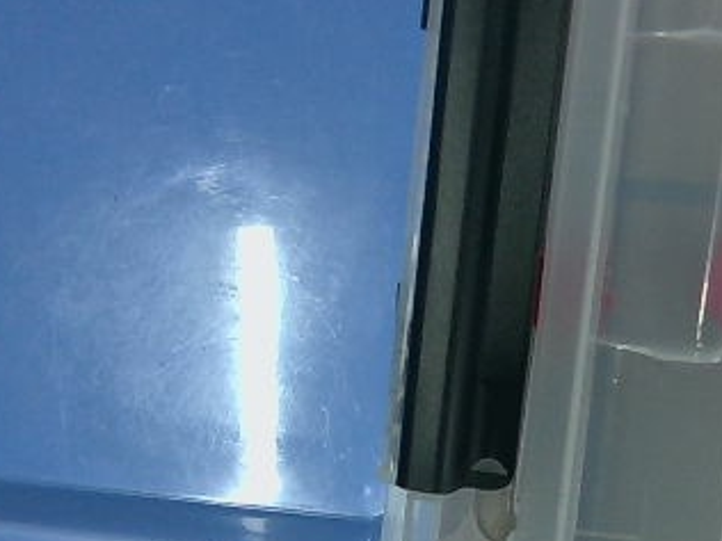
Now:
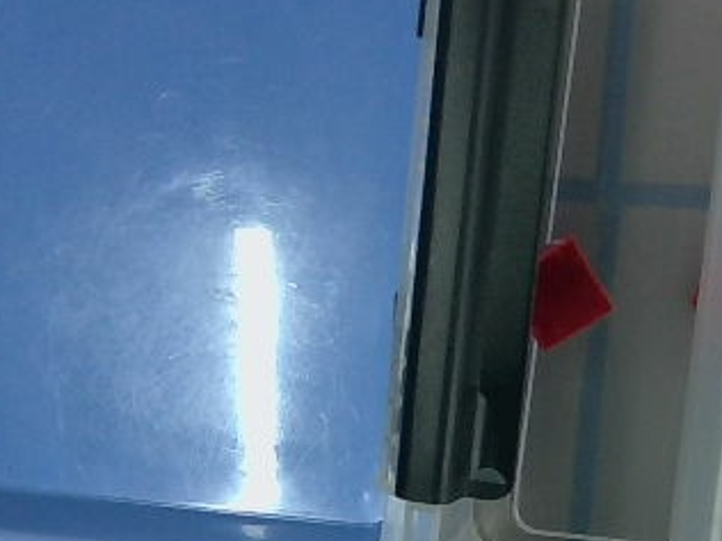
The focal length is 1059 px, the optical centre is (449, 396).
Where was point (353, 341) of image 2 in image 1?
[355, 335]
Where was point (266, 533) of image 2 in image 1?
[266, 526]
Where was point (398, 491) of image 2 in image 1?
[400, 481]
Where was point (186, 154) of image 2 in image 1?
[189, 147]
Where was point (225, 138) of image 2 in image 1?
[228, 131]
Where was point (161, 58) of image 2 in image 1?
[165, 51]
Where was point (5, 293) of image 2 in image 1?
[9, 285]
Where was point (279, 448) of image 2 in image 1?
[281, 441]
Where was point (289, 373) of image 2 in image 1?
[291, 366]
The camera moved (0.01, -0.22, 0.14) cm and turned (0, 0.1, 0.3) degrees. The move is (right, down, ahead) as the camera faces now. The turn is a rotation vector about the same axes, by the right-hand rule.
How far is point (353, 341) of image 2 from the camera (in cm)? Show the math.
Match in image 1: (355, 335)
Lens distortion: small
Corrected for the turn = (355, 335) rotated by (0, -0.1, -0.3) degrees = (353, 335)
Disparity in y = 335 - 341 = -6 px, too small to triangulate
Depth by eye ≈ 45.5 cm
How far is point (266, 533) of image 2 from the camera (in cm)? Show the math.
Match in image 1: (266, 526)
Lens distortion: small
Corrected for the turn = (266, 526) rotated by (0, -0.1, -0.3) degrees = (265, 527)
Disparity in y = 527 - 533 = -6 px, too small to triangulate
Depth by eye ≈ 46.6 cm
